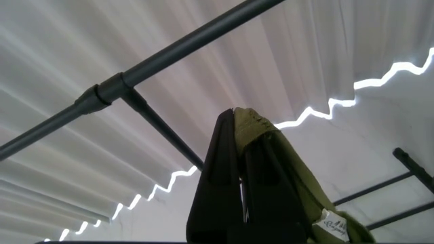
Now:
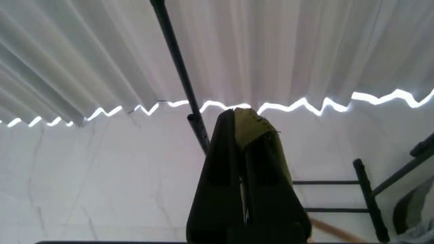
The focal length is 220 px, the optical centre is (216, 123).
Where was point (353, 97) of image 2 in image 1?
[356, 87]
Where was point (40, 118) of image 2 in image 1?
[67, 231]
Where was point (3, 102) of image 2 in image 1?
[28, 231]
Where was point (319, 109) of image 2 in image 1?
[328, 112]
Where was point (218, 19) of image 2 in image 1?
[198, 76]
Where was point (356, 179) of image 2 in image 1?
[406, 170]
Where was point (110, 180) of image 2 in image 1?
out of view
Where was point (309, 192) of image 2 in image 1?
[364, 204]
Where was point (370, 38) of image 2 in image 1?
[346, 32]
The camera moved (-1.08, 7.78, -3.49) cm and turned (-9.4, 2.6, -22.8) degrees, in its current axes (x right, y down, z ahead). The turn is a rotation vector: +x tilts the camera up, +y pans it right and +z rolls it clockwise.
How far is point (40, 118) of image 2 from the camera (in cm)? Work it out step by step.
In image 1: (67, 231)
Lens distortion: small
Corrected for the turn = (67, 231) rotated by (9.4, -2.6, 22.8) degrees = (36, 127)
Parallax in y = 127 − 118 = 9 px, too small to triangulate
Depth by eye ≈ 180.1 cm
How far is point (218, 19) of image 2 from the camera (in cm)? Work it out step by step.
In image 1: (198, 76)
Lens distortion: small
Corrected for the turn = (198, 76) rotated by (9.4, -2.6, 22.8) degrees = (215, 32)
Parallax in y = 32 − 19 = 13 px
Pixels from centre = 32 − 123 = -91 px
Depth = (focal length × move down − pixels from centre × move ahead) ÷ parallax = (220 × 7.78 − (-91) × (-3.49)) ÷ 13 = (1711.6 − 317.59) ÷ 13 = 1394.01 ÷ 13 = 107.2 cm
